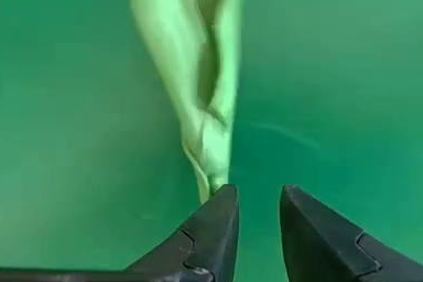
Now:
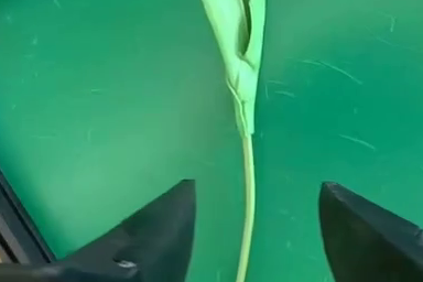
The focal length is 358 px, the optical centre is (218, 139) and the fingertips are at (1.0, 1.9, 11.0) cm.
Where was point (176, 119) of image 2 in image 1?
[73, 181]
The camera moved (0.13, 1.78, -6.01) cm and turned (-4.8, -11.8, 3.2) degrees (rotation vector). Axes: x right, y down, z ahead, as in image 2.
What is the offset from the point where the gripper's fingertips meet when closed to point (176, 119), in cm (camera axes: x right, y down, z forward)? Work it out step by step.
Match in image 1: (73, 181)
Lens distortion: small
With the camera's turn undone = (73, 181) rotated by (4.8, 11.8, -3.2) degrees = (155, 155)
Disparity in y = 155 - 119 = 36 px
Pixels from centre = 155 - 139 = 16 px
Depth = (focal length * move down - pixels from centre * move ahead) / disparity = (358 * 1.78 - 16 * (-6.01)) / 36 = (637.24 - (-96.16)) / 36 = 733.4 / 36 = 20.4 cm
Right of the camera = (x - centre x) * depth / focal length = (176 - 218) * 20.4 / 358 = -2.4 cm
Down from the camera = (y - centre y) * depth / focal length = (119 - 139) * 20.4 / 358 = -1.1 cm
From the fingertips = (right, down, depth) - fingertips = (-2.4, -1.1, 20.4) - (1.0, 1.9, 11.0) = (-3.4, -3.0, 9.4) cm
If I closed now, would that point be between the fingertips? no
